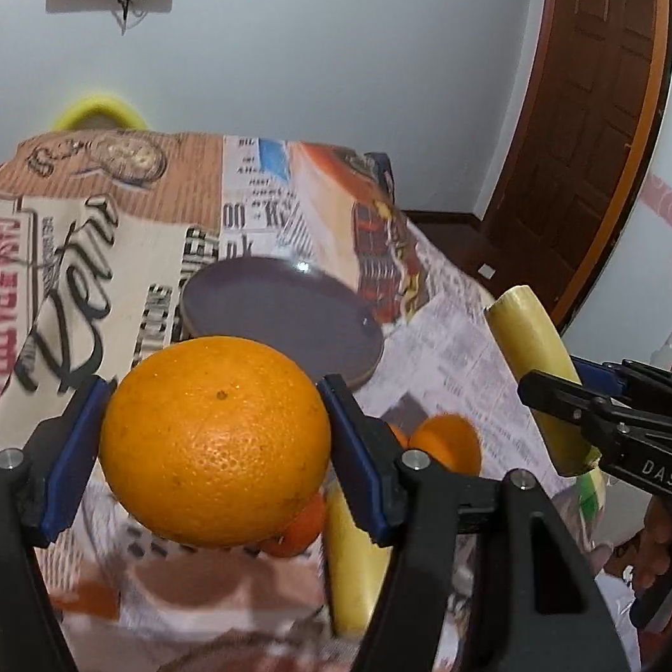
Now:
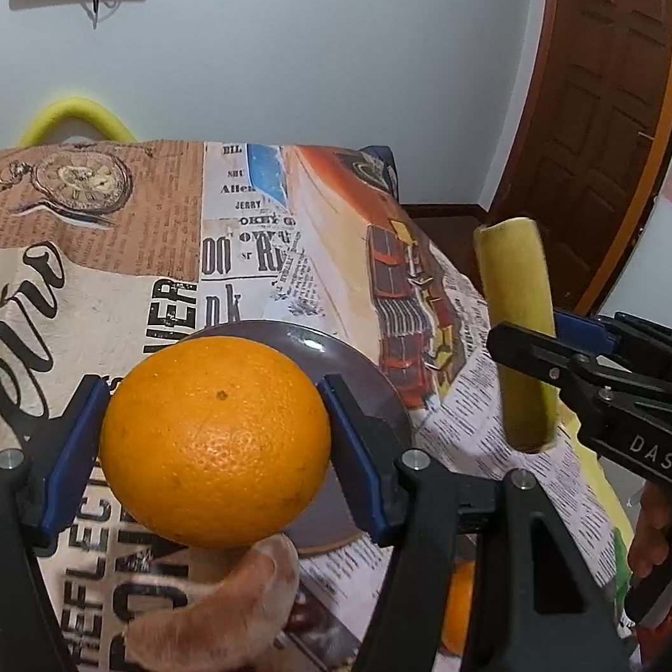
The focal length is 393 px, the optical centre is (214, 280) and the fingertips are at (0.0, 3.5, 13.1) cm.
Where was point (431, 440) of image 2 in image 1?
[398, 344]
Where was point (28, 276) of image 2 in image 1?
[92, 216]
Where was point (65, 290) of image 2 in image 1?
[119, 229]
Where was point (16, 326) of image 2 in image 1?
[85, 246]
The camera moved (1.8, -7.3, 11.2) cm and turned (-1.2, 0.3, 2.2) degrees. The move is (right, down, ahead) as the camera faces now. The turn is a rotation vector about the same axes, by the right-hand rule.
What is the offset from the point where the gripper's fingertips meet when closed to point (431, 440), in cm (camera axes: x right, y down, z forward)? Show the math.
In image 1: (398, 344)
Lens distortion: too large to triangulate
Depth by eye ~ 25.0 cm
Right of the camera ~ 16.7 cm
Down from the camera ~ 12.3 cm
Offset = (right, down, depth) - fingertips = (16.7, 12.3, 25.0) - (0.0, 3.5, 13.1) = (16.7, 8.8, 11.9) cm
Between the fingers? no
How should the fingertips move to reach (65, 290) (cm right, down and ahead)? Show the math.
In image 1: (119, 229)
Lens distortion: small
With the camera's turn undone = (119, 229) rotated by (1.2, -0.3, -2.2) degrees = (114, 224)
Shift in y = 224 - 290 = -66 px
Pixels from centre = 224 - 280 = -56 px
Depth = (focal length * move down - pixels from centre * move ahead) / shift = (393 * (-7.3) - (-56) * 11.2) / (-66) = (-2868.9 - (-627.2)) / (-66) = -2241.7 / (-66) = 34.0 cm
Right of the camera ~ -13.6 cm
Down from the camera ~ 0.9 cm
Offset = (right, down, depth) - fingertips = (-13.6, 0.9, 34.0) - (0.0, 3.5, 13.1) = (-13.6, -2.6, 20.9) cm
Between the fingers? no
